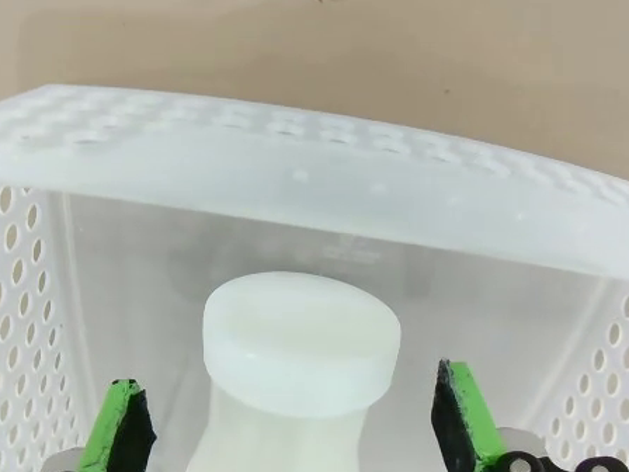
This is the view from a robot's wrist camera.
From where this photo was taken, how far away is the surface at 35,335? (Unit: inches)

5.9 in or so.

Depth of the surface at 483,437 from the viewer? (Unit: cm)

10.3 cm, roughly.

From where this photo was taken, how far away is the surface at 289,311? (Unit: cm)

Maybe 12.8 cm.

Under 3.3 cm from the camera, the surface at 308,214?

No

